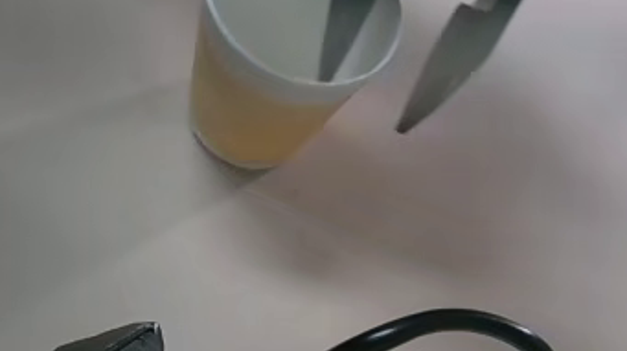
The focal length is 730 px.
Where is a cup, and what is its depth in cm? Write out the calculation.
Pixel: (262, 101)
Edges: (198, 30), (394, 51)
Apparent size = √((394 − 198)² + (51 − 30)²) = 197 px
Physical size ≈ 6.5 cm
Depth = focal length × physical size ÷ apparent size = 730 × 6.5 ÷ 197 = 24.1 cm
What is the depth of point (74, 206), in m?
0.285
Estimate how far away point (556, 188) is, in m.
0.366
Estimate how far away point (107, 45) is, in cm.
30.8
